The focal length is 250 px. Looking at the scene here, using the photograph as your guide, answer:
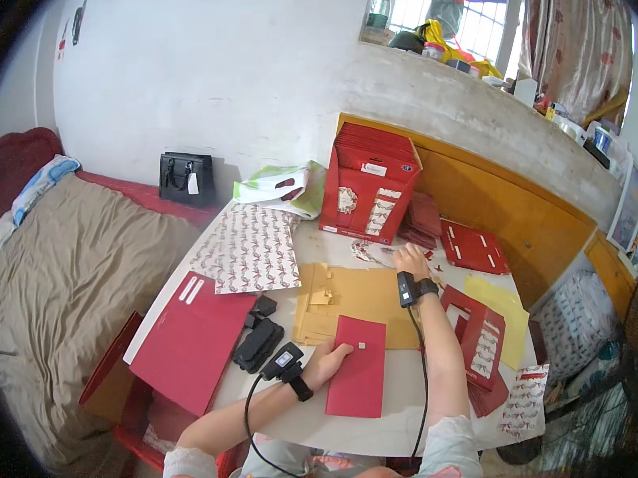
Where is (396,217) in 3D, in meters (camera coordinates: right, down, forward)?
(0.189, -0.054, 0.578)

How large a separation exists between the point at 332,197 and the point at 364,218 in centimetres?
10.1

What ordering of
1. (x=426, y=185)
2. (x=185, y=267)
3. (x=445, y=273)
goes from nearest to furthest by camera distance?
(x=185, y=267) → (x=445, y=273) → (x=426, y=185)

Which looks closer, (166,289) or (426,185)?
(166,289)

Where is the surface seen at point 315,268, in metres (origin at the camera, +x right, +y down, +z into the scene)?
(-0.007, 0.065, 0.543)

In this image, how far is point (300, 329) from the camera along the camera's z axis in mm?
435

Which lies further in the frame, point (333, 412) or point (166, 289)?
point (166, 289)

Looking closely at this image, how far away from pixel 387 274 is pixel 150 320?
0.540 meters

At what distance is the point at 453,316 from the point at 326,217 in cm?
39.1

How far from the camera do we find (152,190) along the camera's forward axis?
87.8 cm

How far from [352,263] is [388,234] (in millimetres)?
134

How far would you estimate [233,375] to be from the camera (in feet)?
1.175

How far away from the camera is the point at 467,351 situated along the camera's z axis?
0.390 m

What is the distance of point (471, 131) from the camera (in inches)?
23.12

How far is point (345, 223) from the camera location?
2.051ft

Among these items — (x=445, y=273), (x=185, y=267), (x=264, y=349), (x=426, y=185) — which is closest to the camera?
(x=264, y=349)

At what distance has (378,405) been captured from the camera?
307mm

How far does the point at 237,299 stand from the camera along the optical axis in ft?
1.484

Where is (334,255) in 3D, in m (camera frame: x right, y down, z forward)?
(0.038, 0.039, 0.591)

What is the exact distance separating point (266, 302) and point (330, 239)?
0.248 metres

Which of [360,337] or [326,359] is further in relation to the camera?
[360,337]

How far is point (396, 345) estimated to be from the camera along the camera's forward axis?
1.380ft

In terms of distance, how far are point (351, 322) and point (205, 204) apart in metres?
0.771
